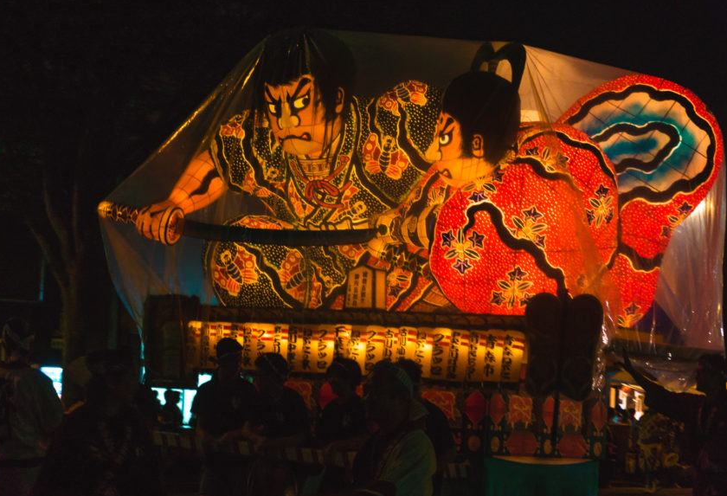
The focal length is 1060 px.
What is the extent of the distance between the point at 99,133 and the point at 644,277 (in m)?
12.7

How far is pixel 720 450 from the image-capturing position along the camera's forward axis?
7023mm

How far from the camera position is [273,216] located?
1023cm

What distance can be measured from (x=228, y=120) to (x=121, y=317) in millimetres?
18170

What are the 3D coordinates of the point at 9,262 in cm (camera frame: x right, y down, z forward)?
(-944, 39, 2866)

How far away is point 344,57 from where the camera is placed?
382 inches

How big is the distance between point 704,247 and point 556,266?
2.88 m

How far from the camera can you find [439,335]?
33.6 ft

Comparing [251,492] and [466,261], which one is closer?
[251,492]

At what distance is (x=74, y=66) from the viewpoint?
18.8 metres

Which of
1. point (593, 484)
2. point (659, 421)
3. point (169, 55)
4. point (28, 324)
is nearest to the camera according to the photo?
point (28, 324)

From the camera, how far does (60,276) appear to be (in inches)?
891

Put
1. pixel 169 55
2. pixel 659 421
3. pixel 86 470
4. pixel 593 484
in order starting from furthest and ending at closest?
pixel 659 421
pixel 169 55
pixel 593 484
pixel 86 470

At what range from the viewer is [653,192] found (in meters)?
11.2

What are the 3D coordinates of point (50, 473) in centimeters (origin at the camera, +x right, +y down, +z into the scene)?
(-157, 113, 539)

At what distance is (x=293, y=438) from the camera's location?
8330 mm

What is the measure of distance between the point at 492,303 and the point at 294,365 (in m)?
2.12

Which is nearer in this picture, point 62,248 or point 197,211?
point 197,211

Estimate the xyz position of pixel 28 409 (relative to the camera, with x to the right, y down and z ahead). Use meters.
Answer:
(-2.32, 1.12, 7.44)

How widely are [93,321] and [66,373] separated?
20.5 m

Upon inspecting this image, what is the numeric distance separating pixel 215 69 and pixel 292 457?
12.2 m

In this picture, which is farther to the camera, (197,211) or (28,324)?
(197,211)

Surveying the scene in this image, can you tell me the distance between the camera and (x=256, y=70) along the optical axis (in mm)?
9854
